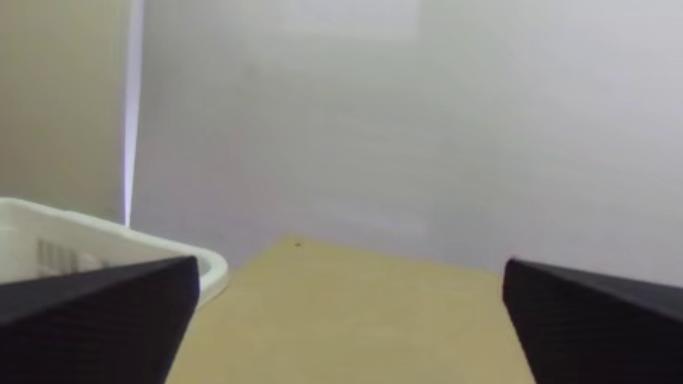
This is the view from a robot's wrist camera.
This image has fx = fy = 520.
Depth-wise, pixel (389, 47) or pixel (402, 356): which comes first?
Pixel (402, 356), I think.

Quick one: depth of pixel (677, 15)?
The camera is 525 millimeters from pixel (677, 15).

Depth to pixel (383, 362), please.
I'd say 324 millimeters.

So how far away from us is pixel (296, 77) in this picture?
Estimated at 713 millimeters.

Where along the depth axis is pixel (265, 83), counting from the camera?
Close to 732 millimeters.

